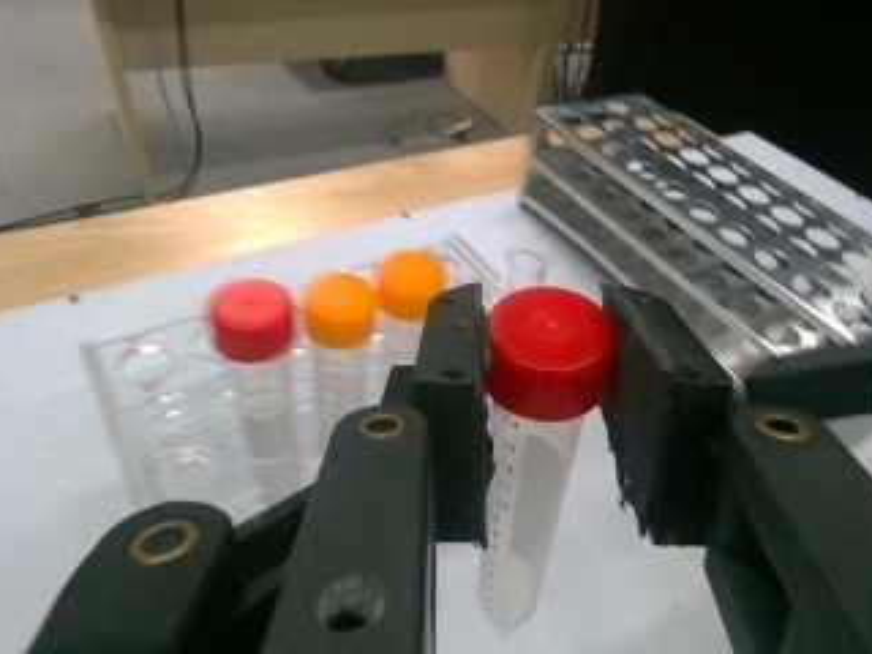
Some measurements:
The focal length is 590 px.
Query: If crop_x is updated from the red cap located at (551, 333)'s center x to the orange cap located at (412, 271)'s center x, does the crop move toward the right or left?
(A) left
(B) right
Result: (A) left
Query: If the gripper drifted off the orange cap located at (412, 271) and ended up over the red cap located at (551, 333), which way did it drift, left or right?
(A) right
(B) left
Result: (A) right
